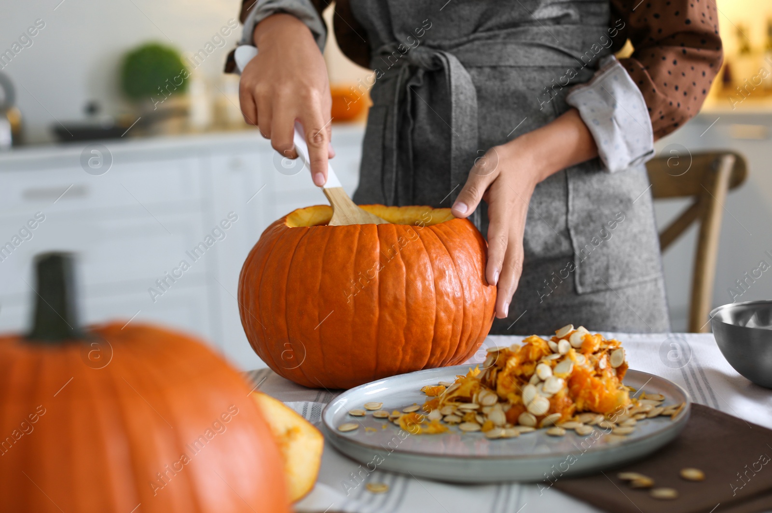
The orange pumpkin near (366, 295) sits thirty-four inches from the camera.
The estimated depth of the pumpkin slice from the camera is twenty-seven inches.
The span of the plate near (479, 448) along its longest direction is ten inches.
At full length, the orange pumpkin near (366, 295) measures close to nine inches.
